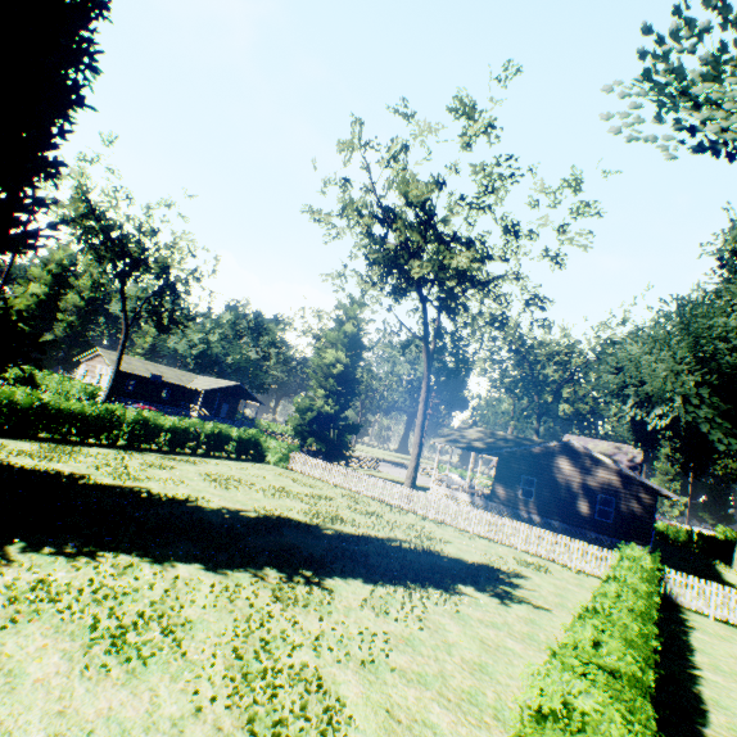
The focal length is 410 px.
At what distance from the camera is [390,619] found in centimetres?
941

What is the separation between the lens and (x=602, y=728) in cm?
397

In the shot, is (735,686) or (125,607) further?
(735,686)

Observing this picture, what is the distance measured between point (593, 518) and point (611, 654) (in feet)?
79.4

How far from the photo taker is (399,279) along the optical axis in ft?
101

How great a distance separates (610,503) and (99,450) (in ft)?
123

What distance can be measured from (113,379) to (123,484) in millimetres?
29857

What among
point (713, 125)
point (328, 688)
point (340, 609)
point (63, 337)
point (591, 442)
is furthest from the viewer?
point (63, 337)

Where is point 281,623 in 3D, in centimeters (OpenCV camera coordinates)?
(-169, 502, 817)

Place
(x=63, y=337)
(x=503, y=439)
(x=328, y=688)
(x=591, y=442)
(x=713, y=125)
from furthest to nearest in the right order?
(x=63, y=337)
(x=591, y=442)
(x=503, y=439)
(x=713, y=125)
(x=328, y=688)

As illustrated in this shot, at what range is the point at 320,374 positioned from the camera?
1493 inches

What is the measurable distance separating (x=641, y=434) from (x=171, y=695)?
4103cm

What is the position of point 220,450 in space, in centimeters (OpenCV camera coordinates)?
(-1029, 569, 2912)

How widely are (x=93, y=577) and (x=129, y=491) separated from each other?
7.51 metres

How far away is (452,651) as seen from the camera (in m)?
8.53

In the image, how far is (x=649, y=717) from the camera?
4616mm

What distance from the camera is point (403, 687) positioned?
693cm

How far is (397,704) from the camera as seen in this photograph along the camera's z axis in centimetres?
646

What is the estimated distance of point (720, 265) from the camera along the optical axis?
33848 mm

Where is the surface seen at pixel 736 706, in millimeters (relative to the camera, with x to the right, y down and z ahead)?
(8188, 7521, 8842)

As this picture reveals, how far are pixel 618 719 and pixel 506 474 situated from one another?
90.7 ft

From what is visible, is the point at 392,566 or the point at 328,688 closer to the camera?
the point at 328,688

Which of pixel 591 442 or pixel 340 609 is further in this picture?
pixel 591 442
